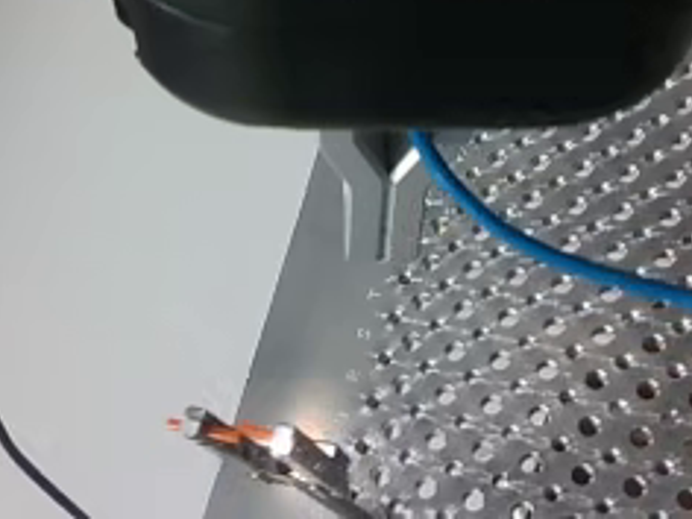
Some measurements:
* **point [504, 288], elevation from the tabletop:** 0.0 centimetres
